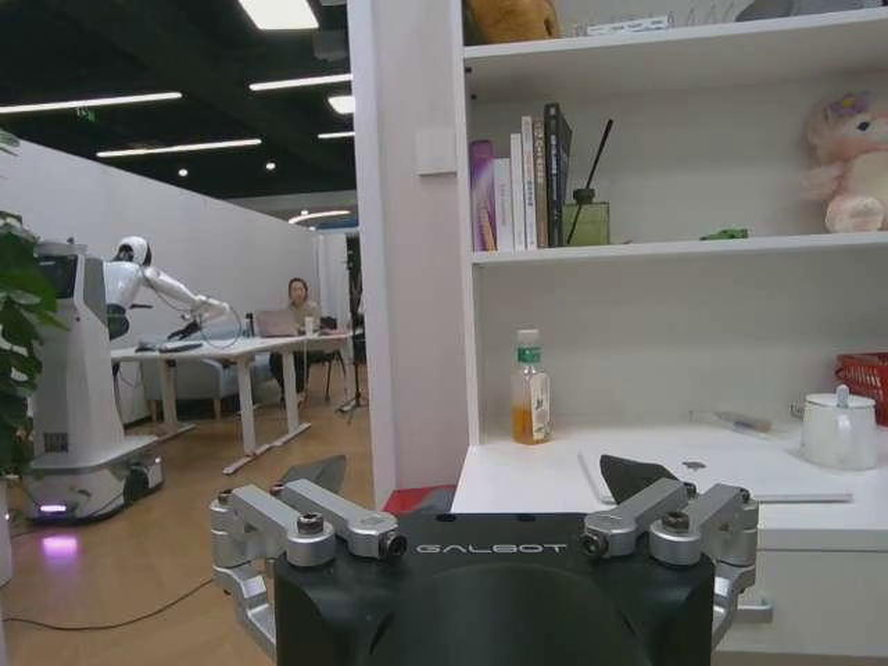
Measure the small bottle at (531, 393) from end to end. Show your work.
Real size ≈ 20.3 cm
Edge pixels: (531, 329), (531, 443)
Apparent size = 443 − 329 = 114 px
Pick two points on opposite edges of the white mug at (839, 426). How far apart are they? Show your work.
Real size ≈ 11.8 cm
Edge pixels: (839, 387), (839, 468)
Apparent size = 468 − 387 = 81 px
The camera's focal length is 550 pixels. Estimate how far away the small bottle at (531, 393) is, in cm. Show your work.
Depth = focal length × real size / apparent size = 550 × 20.3 / 114 = 97.9 cm
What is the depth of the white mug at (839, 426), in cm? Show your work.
Depth = focal length × real size / apparent size = 550 × 11.8 / 81 = 80.1 cm
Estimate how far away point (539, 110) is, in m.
1.15
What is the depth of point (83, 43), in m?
5.50
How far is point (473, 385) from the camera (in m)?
0.97
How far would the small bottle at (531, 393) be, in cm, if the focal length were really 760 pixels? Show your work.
Depth = focal length × real size / apparent size = 760 × 20.3 / 114 = 135.3 cm
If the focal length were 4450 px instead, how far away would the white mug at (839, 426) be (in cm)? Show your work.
Depth = focal length × real size / apparent size = 4450 × 11.8 / 81 = 648.3 cm
